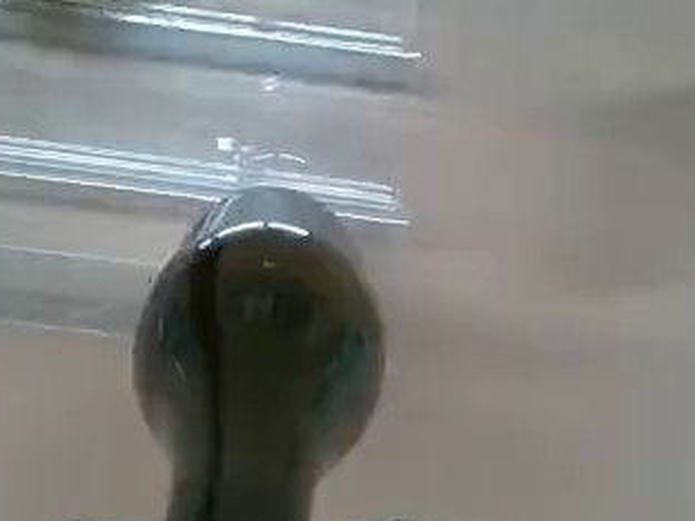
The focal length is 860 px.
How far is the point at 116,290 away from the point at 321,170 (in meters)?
0.154

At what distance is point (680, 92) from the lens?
0.553 meters

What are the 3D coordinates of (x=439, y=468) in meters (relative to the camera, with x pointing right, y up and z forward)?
(0.063, -0.143, 0.591)

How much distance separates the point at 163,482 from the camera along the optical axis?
0.581 m

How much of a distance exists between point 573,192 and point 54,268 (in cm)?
33.7

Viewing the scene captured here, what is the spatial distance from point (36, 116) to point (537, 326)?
34.9cm

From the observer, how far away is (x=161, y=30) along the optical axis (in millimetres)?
525

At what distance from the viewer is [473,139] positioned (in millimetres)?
550

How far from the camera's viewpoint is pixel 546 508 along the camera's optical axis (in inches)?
23.69

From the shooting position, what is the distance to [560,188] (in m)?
0.560

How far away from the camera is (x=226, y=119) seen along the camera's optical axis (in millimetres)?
537

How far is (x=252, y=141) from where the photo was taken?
54.1cm

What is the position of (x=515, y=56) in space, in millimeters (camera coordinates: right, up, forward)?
(103, 125, 542)

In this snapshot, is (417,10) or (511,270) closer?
(417,10)

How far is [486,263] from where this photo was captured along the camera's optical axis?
0.566 m

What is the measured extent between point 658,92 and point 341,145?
0.658 ft

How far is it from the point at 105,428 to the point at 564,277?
321 mm

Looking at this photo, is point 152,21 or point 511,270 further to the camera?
point 511,270

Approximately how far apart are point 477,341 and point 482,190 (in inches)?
3.95

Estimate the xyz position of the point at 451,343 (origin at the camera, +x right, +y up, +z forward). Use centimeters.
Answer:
(6.8, -5.6, 57.5)
